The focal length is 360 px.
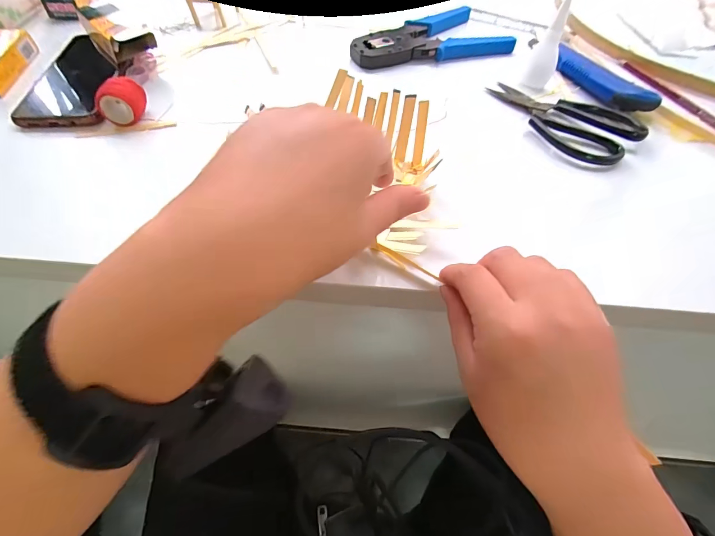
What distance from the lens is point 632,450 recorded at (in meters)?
0.178

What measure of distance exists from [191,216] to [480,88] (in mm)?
363

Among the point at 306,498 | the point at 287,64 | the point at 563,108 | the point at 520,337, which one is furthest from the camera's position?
the point at 306,498

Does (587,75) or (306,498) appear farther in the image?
(306,498)

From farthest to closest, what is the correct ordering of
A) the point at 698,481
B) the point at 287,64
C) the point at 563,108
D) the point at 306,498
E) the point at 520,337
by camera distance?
the point at 698,481, the point at 306,498, the point at 287,64, the point at 563,108, the point at 520,337

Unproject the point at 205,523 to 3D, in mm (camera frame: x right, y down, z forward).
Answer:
(-195, 329, 454)

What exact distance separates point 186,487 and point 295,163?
1.601 ft

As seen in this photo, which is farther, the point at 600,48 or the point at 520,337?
the point at 600,48

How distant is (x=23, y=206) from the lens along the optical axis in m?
0.421

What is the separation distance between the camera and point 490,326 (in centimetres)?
17.7

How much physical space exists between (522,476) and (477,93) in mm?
356

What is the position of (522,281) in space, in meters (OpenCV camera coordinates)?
(0.088, 0.007, 0.190)

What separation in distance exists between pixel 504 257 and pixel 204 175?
0.160m

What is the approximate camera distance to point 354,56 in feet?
1.328

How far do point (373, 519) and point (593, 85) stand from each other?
53.7 cm

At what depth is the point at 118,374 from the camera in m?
0.135

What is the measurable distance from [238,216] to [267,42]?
384 mm

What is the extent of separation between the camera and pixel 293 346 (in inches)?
18.58

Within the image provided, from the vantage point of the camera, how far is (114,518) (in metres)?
0.828

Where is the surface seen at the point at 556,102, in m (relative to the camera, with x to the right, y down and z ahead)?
(0.207, -0.172, 0.370)

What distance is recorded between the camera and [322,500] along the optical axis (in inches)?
19.73

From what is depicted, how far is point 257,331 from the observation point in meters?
0.457
